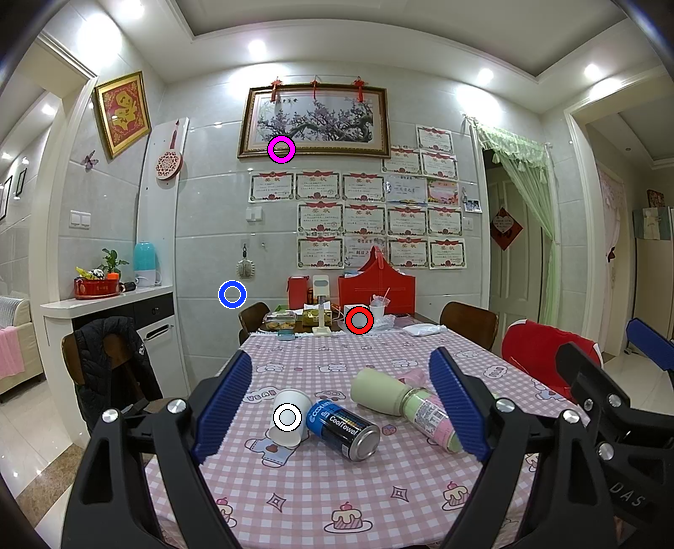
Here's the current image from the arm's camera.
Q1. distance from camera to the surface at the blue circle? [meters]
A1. 1.5 meters

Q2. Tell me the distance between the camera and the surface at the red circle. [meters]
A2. 1.1 meters

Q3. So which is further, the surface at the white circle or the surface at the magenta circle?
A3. the surface at the magenta circle

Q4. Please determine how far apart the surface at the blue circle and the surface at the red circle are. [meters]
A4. 0.8 meters

